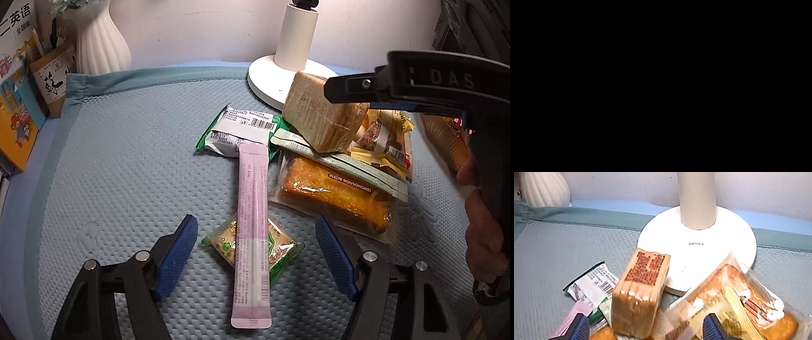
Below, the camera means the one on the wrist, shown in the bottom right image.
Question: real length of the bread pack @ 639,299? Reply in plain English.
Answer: Estimated 8.1 centimetres.

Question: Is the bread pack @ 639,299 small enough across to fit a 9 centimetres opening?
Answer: Yes

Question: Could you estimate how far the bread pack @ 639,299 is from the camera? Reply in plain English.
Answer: The camera is 17.0 centimetres from the bread pack @ 639,299.

